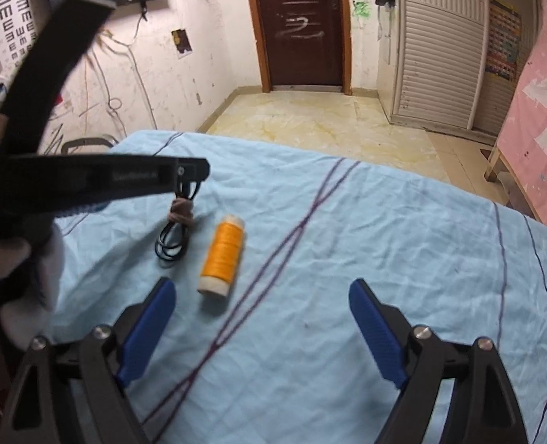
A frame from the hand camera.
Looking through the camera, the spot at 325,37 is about 1.839 m away.
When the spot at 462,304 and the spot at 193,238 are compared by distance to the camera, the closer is the spot at 462,304.
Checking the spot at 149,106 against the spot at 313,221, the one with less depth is the spot at 313,221.
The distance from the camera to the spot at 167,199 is 0.210 m.
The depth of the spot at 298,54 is 2.017 m.
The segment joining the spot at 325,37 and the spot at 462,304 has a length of 2.516 m.
